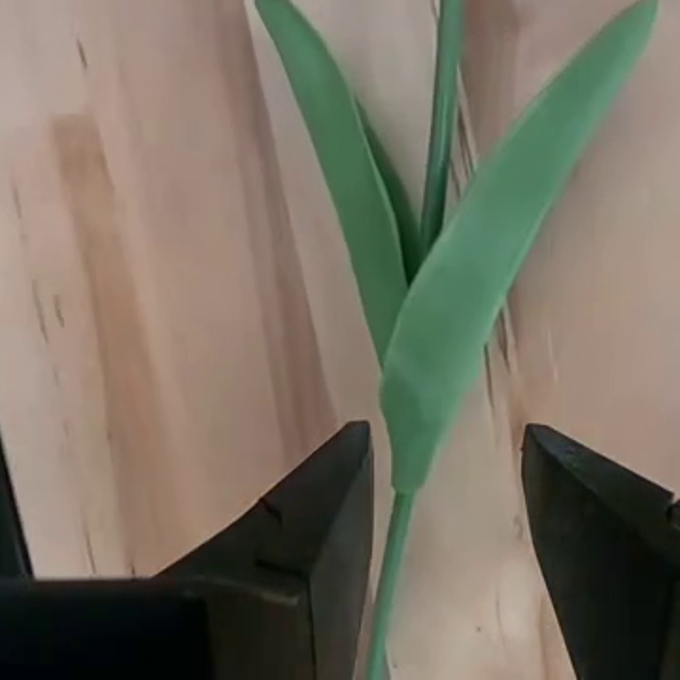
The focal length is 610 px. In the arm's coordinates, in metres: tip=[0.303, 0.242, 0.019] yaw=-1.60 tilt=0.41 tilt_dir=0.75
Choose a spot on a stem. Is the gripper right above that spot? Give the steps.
Stem: at (401, 503)
Where the gripper would land: (486, 412)
Offset right in the picture ≈ -0.018 m
Offset up in the picture ≈ -0.022 m
Picture right, in the arm's axes = (cos(yaw), sin(yaw)) = (cos(-1.60), sin(-1.60)) = (-0.029, -1.000)
Picture up, in the arm's axes = (-sin(yaw), cos(yaw)) = (1.000, -0.029)
Move = offset right × picture right + offset up × picture up = -0.018 × (-0.029, -1.000) + (-0.022) × (1.000, -0.029) = (-0.021, 0.019) m
Target = tip + move = (0.303, 0.242) + (-0.021, 0.019) = (0.282, 0.261) m
Distance to move = √((-0.021)² + 0.019²) = 0.028 m
Lined up (within 0.02 m)? 0.028 ≥ 0.02, so no
